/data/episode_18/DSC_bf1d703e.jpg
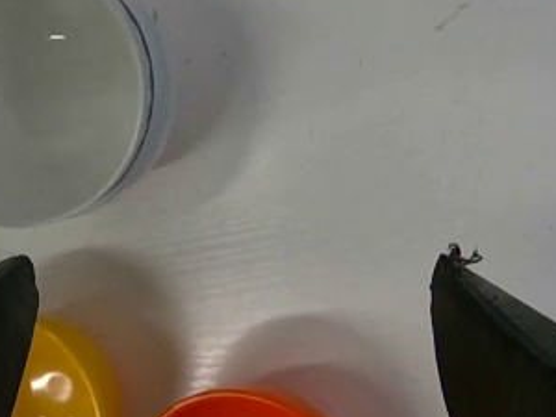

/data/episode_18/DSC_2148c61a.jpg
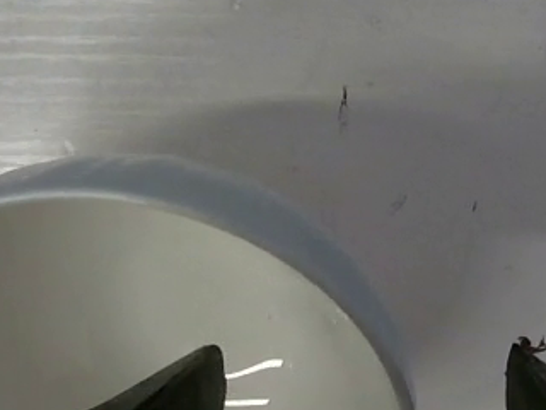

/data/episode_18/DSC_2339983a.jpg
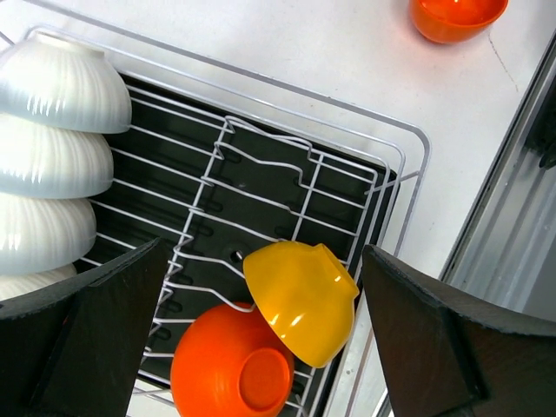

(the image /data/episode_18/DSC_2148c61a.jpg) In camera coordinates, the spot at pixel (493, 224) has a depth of 17.4 cm.
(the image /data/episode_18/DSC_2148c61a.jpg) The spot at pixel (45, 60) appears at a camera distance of 17.5 cm.
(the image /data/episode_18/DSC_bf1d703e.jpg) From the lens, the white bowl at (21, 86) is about 35.2 cm away.
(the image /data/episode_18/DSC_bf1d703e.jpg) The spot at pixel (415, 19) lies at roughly 34.3 cm from the camera.
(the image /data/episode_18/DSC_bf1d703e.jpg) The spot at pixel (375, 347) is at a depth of 36.3 cm.
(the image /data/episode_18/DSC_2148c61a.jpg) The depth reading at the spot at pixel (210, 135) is 17.6 cm.
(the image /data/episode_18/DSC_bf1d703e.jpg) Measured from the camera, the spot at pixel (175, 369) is 39.2 cm away.
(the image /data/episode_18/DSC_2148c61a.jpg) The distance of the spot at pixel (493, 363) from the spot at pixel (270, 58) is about 10.7 cm.
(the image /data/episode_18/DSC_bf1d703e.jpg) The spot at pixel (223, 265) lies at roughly 37.9 cm from the camera.
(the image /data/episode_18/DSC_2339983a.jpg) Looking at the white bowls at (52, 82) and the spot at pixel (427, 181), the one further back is the spot at pixel (427, 181).
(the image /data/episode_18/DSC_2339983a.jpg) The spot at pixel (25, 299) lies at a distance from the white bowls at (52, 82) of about 25.2 cm.
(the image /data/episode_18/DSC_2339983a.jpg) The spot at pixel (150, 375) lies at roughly 35.4 cm from the camera.
